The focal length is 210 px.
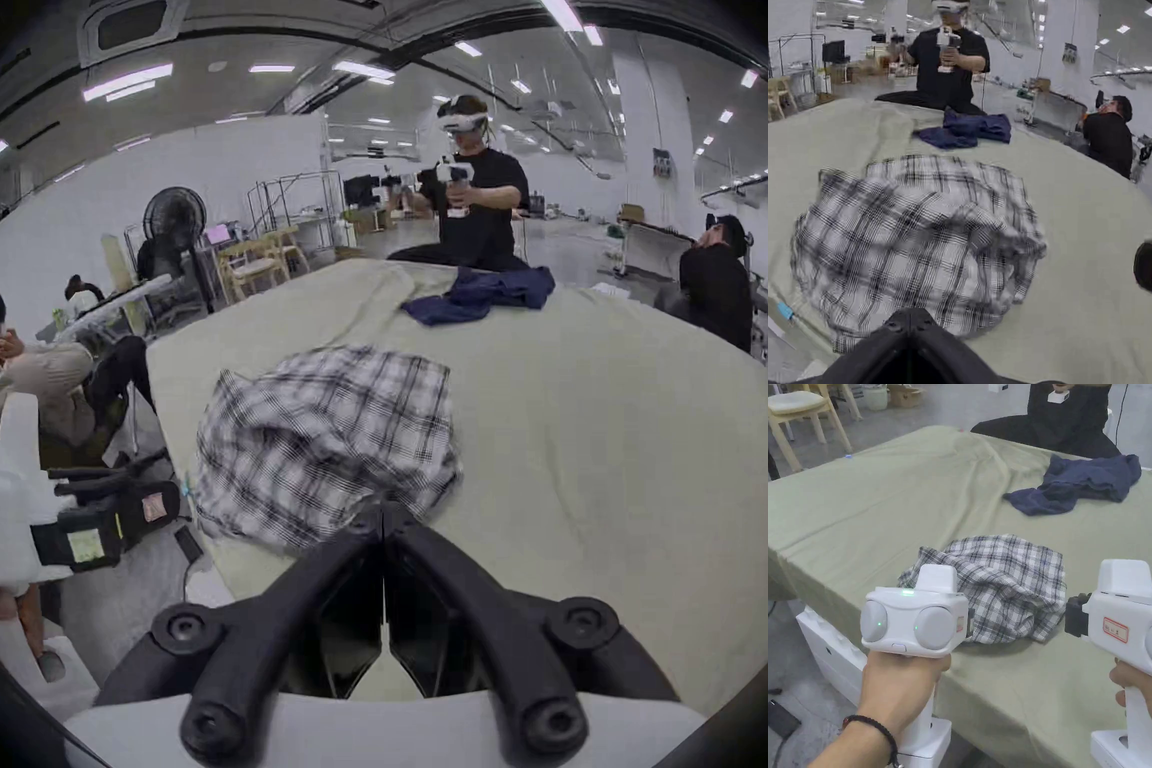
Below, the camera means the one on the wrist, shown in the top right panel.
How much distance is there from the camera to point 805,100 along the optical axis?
2868mm

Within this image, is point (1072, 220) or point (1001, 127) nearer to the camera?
point (1072, 220)

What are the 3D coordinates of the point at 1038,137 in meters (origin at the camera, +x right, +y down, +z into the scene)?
(0.416, -0.283, 1.051)

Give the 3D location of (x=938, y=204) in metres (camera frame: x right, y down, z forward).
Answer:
(-0.019, 0.012, 0.194)

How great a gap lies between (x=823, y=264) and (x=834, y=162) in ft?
1.253

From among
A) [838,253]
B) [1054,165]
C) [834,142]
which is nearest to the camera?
[838,253]

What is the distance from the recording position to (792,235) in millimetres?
256

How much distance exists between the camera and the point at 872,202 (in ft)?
0.619

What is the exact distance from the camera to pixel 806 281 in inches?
6.92

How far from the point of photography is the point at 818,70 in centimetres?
346.7

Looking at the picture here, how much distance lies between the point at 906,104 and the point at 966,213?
1.166m

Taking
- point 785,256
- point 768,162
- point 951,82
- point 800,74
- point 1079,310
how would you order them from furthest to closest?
point 800,74, point 951,82, point 768,162, point 1079,310, point 785,256

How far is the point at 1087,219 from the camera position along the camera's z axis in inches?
20.00

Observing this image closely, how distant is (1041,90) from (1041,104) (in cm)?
34.0

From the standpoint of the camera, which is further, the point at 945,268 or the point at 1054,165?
the point at 1054,165

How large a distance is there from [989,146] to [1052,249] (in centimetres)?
48.4

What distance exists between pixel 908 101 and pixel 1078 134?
50.41 inches

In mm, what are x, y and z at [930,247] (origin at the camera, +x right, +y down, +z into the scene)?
(-26, 52, 193)

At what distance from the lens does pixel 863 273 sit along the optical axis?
0.176 m

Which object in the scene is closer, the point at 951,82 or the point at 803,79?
the point at 951,82

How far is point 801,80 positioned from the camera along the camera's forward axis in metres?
3.330

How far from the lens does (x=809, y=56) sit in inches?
125.68

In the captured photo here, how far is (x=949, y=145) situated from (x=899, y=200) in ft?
1.676
